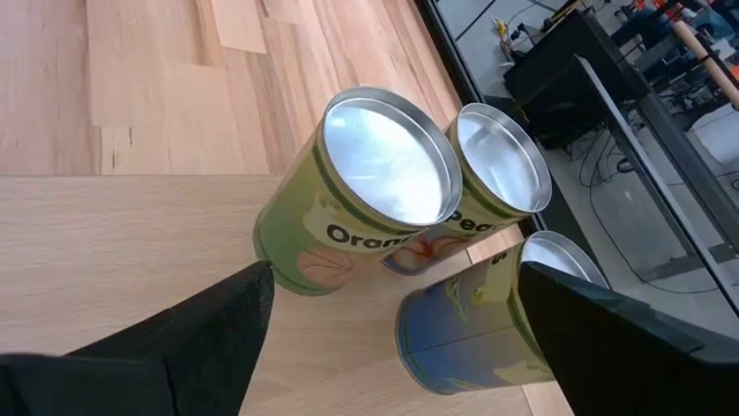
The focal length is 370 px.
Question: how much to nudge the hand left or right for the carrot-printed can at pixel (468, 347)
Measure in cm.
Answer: Approximately 3.9cm right.

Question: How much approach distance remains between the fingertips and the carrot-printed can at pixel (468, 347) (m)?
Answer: Still 0.051m.

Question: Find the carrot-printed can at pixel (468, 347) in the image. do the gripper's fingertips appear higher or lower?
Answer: In the image, the gripper's fingertips appear higher than the carrot-printed can at pixel (468, 347).

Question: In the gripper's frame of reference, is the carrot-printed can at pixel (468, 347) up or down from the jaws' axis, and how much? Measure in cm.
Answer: You'd move 7.1cm down.

